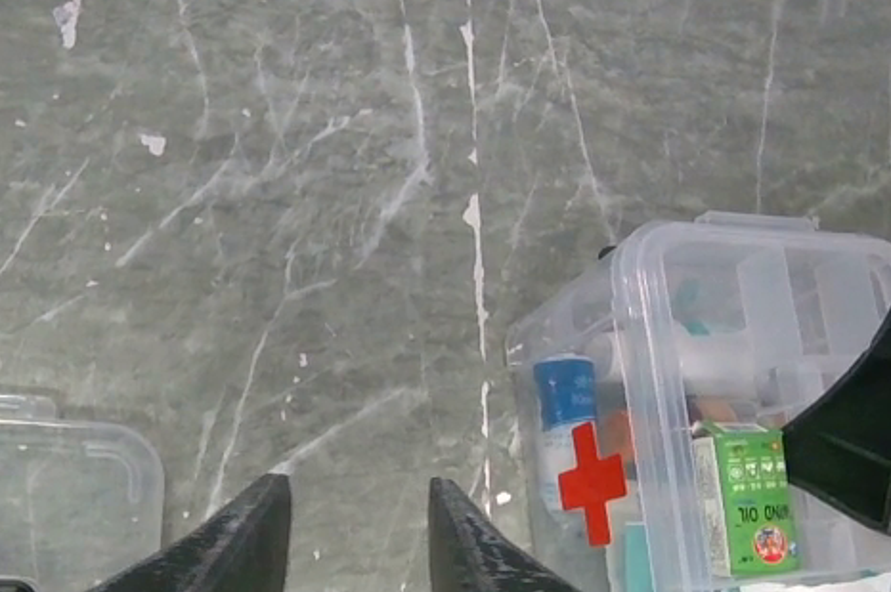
In real life, the green box at pixel (740,457) is about 6.0 centimeters long.
Looking through the camera, the green box at pixel (740,457) is about 29.9 centimeters away.
